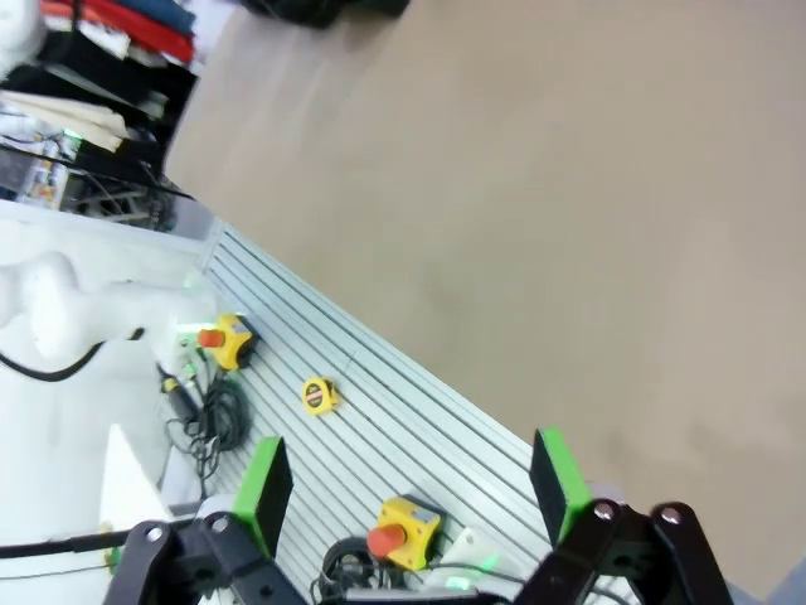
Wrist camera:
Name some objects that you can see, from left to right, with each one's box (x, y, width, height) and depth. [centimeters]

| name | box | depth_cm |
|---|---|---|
| coiled black cable | [165, 369, 84, 130] | 84.3 |
| yellow tape measure | [302, 377, 37, 38] | 70.7 |
| coiled black cable | [309, 537, 97, 67] | 63.3 |

